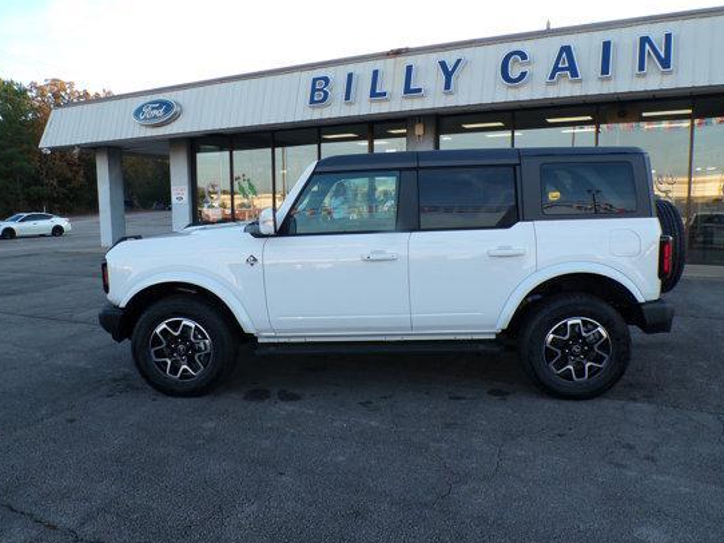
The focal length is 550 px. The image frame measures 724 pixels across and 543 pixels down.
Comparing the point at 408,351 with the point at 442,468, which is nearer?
the point at 442,468

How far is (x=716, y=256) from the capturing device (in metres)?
12.0

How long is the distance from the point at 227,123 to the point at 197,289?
35.1ft

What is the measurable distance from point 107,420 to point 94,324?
151 inches

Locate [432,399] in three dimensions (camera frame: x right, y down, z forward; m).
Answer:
(0.56, 1.02, 4.39)

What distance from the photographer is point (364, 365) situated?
535 cm

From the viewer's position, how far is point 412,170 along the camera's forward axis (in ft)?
14.3

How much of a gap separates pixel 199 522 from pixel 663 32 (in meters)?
10.7

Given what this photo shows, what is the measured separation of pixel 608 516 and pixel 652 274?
2.14m

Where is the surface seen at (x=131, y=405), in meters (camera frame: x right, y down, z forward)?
(-1.84, 1.07, 4.43)

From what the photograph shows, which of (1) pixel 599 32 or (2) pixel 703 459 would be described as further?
(1) pixel 599 32

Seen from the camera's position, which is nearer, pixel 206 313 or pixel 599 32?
pixel 206 313

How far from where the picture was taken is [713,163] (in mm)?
11644

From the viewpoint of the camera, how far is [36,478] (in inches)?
129

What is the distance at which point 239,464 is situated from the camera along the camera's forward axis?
11.1 feet

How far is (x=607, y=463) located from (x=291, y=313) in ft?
8.05

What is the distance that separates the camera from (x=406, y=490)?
3.03 m

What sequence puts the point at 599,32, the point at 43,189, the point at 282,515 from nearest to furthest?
the point at 282,515 → the point at 599,32 → the point at 43,189

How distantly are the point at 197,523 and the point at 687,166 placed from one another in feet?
40.8

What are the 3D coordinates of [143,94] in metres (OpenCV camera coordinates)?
(-6.36, -5.16, 16.15)

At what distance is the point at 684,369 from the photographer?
16.5 feet

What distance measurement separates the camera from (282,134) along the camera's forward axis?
15.5 m

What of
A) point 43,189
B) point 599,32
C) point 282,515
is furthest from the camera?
point 43,189
